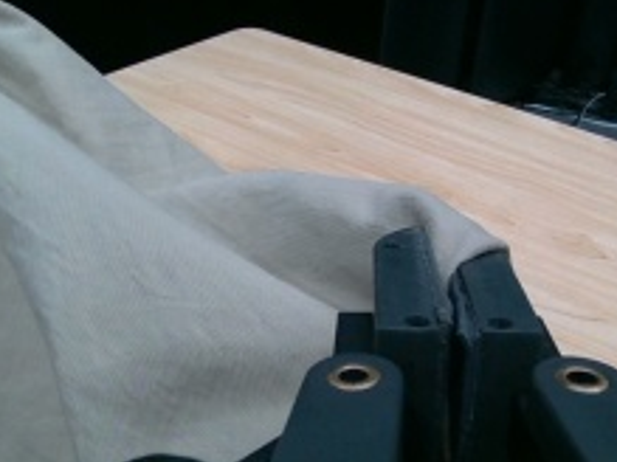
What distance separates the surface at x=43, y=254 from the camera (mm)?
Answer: 166 millimeters
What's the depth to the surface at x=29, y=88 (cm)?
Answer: 22.4 centimeters
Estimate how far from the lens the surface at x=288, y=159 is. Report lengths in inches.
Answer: 19.9 inches
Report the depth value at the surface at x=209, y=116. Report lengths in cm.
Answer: 57.1 centimeters
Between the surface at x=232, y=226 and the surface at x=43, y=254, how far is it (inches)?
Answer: 1.9 inches
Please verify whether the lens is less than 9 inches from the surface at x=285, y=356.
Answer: yes
